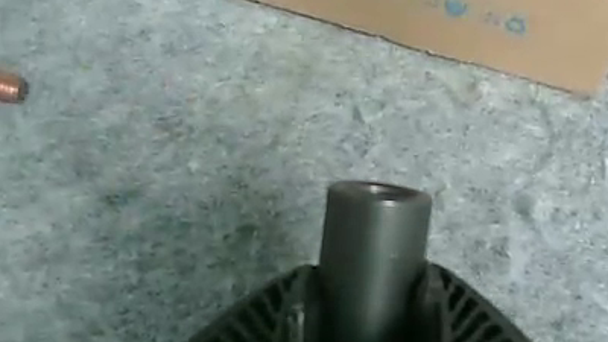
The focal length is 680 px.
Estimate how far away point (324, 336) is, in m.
0.13
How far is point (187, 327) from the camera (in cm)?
19.5
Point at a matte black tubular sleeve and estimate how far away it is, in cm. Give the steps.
Location: (377, 224)
Opposite edges: (319, 285), (410, 299)
Size in the image = sqrt((410 - 319)**2 + (299 - 285)**2) = 92 px
True size ~ 1.7 cm
Distance from the camera = focal length * true size / size in the image = 680 * 1.7 / 92 = 12.6 cm
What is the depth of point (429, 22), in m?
0.25
